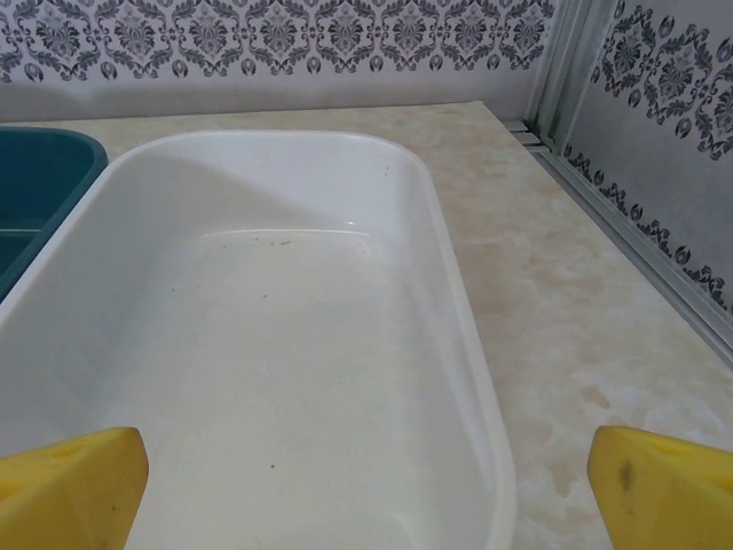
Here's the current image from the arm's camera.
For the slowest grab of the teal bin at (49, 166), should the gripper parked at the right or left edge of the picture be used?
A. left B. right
B
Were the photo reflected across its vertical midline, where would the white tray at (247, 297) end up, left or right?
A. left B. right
B
